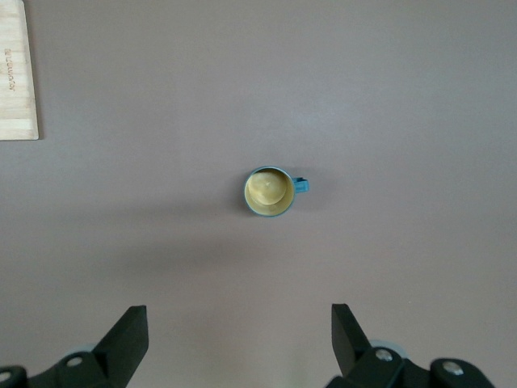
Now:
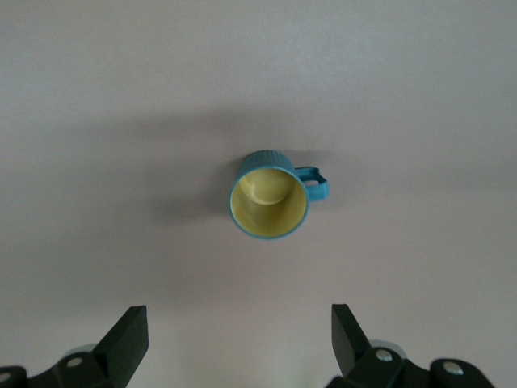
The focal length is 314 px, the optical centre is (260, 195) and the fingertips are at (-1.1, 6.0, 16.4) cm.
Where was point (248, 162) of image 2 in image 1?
[255, 170]
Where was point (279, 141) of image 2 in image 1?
[276, 159]
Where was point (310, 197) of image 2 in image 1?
[296, 189]
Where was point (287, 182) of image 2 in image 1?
[281, 185]
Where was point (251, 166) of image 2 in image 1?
[257, 170]
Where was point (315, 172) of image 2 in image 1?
[300, 179]
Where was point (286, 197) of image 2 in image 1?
[280, 199]
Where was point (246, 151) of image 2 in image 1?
[253, 166]
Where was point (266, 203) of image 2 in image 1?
[267, 203]
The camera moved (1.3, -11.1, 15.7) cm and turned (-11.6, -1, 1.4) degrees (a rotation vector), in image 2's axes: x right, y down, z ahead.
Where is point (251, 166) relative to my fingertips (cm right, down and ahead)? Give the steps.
Match in image 1: (257, 170)
Lens distortion: small
Corrected for the turn = (257, 170) rotated by (11.6, 1, -1.4) degrees = (261, 104)
Disparity in y = 104 − 166 = -62 px
Pixels from centre = 104 − 195 = -91 px
Depth = (focal length × move down − pixels from centre × move ahead) ÷ disparity = (314 × (-11.1) − (-91) × 15.7) ÷ (-62) = (-3485.4 − (-1428.7)) ÷ (-62) = -2056.7 ÷ (-62) = 33.2 cm
Right of the camera = (x − centre x) × depth ÷ focal length = (251 − 260) × 33.2 ÷ 314 = -1.0 cm
Down from the camera = (y − centre y) × depth ÷ focal length = (166 − 195) × 33.2 ÷ 314 = -3.1 cm
Offset = (right, down, depth) − fingertips = (-1.0, -3.1, 33.2) − (-1.1, 6.0, 16.4) = (0.1, -9.1, 16.8) cm
Between the fingers? no
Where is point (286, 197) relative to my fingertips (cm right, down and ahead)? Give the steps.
Match in image 1: (280, 199)
Lens distortion: small
Corrected for the turn = (280, 199) rotated by (11.6, 1, -1.4) degrees = (285, 134)
Disparity in y = 134 − 197 = -63 px
Pixels from centre = 134 − 195 = -61 px
Depth = (focal length × move down − pixels from centre × move ahead) ÷ disparity = (314 × (-11.1) − (-61) × 15.7) ÷ (-63) = (-3485.4 − (-957.7)) ÷ (-63) = -2527.7 ÷ (-63) = 40.1 cm
Right of the camera = (x − centre x) × depth ÷ focal length = (286 − 260) × 40.1 ÷ 314 = 3.3 cm
Down from the camera = (y − centre y) × depth ÷ focal length = (197 − 195) × 40.1 ÷ 314 = 0.3 cm
Offset = (right, down, depth) − fingertips = (3.3, 0.3, 40.1) − (-1.1, 6.0, 16.4) = (4.4, -5.7, 23.7) cm
Between the fingers? no
